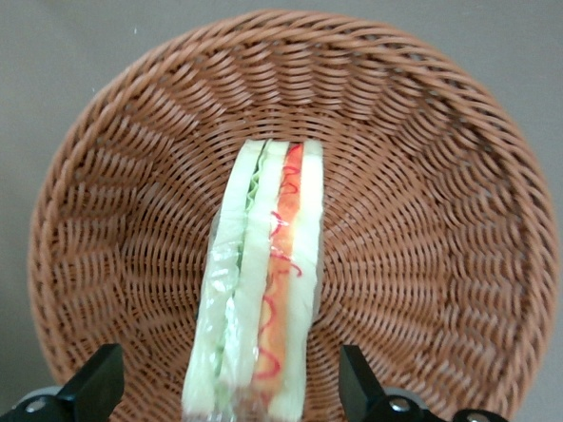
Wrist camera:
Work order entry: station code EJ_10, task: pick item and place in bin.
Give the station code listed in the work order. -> The station code is EJ_10.
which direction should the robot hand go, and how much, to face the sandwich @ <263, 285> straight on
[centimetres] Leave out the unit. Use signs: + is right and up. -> +1.3, +3.1
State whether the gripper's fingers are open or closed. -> The gripper's fingers are open.
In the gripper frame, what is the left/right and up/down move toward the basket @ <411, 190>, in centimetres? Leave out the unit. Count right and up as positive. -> +11.0, +6.6
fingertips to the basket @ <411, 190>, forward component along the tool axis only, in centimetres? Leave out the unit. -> 8.7
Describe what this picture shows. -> A wrapped sandwich-like item with white, green and orange layers and red squiggles lies in a round brown woven basket on a grey surface, with two black gripper fingers at the bottom edge.
